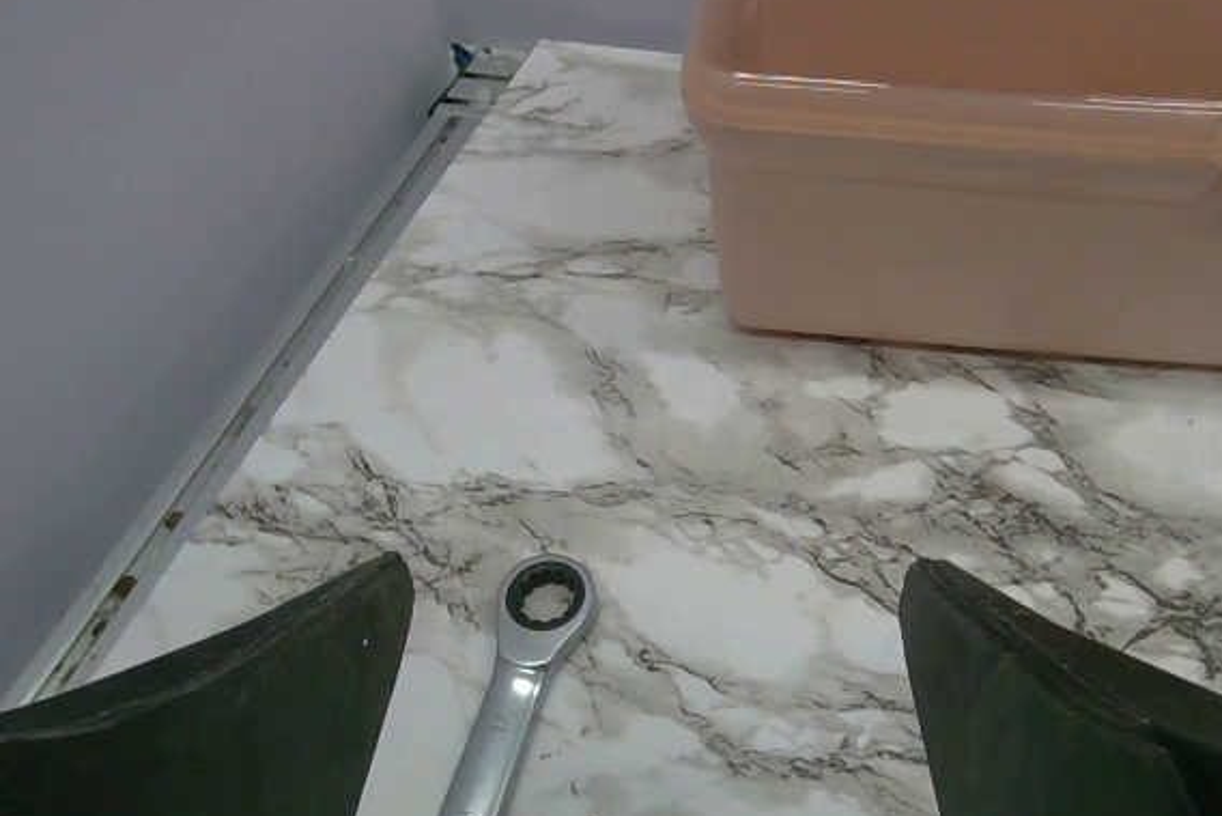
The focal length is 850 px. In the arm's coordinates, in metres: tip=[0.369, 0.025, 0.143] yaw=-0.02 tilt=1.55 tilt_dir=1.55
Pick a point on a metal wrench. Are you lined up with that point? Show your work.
Metal wrench: at (532, 649)
Where the gripper would land, going straight down: (674, 808)
Offset right in the image ≈ -0.046 m
Offset up in the image ≈ 0.048 m
Image right, in the arm's axes = (cos(yaw), sin(yaw)) = (cos(-0.02), sin(-0.02)) = (1.000, -0.020)
Image up, in the arm's axes = (-sin(yaw), cos(yaw)) = (0.020, 1.000)
Move = offset right × image right + offset up × image up = -0.046 × (1.000, -0.020) + 0.048 × (0.020, 1.000) = (-0.045, 0.049) m
Goal = tip + move = (0.369, 0.025) + (-0.045, 0.049) = (0.324, 0.074) m
Distance to move = √((-0.045)² + 0.049²) = 0.067 m
Lined up (within 0.02 m)? 0.067 ≥ 0.02, so no
